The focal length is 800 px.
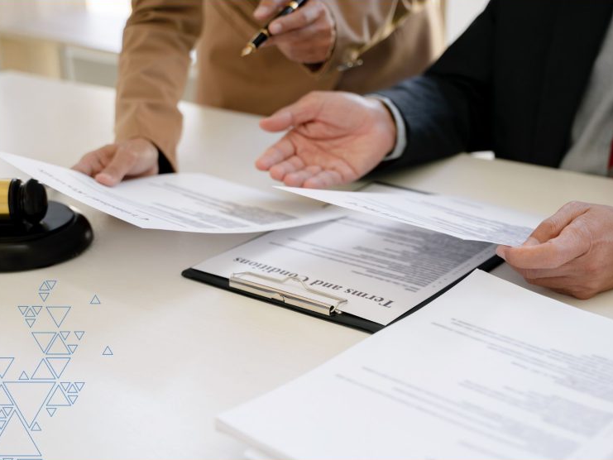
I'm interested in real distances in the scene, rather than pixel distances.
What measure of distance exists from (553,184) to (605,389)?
653mm

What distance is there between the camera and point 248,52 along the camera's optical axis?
1.27 metres

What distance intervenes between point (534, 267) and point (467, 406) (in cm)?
24

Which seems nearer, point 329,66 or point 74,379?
point 74,379

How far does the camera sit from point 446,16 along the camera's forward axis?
115 inches

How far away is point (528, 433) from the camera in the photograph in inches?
23.5

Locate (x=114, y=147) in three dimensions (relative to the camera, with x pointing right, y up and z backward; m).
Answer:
(-0.28, 0.12, -1.18)

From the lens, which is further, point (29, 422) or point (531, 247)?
point (531, 247)

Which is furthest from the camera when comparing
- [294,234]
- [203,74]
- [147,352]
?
[203,74]

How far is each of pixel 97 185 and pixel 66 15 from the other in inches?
113

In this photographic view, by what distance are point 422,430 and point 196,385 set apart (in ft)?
0.72

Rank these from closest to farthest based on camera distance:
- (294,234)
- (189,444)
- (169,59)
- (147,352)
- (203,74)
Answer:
1. (189,444)
2. (147,352)
3. (294,234)
4. (169,59)
5. (203,74)

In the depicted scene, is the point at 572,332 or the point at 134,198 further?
the point at 134,198

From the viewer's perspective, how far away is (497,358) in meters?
0.71

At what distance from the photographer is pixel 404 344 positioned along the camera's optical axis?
2.40ft

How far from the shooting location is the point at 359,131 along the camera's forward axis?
1233mm

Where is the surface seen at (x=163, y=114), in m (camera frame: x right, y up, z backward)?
(-0.23, 0.18, -1.28)

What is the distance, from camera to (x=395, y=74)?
180 cm

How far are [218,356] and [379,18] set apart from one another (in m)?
1.03

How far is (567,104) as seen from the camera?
54.1 inches

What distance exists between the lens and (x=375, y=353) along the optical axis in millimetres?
715

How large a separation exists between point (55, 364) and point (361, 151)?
1.98ft

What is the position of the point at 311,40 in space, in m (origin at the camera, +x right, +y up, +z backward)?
(0.01, 0.34, -1.43)
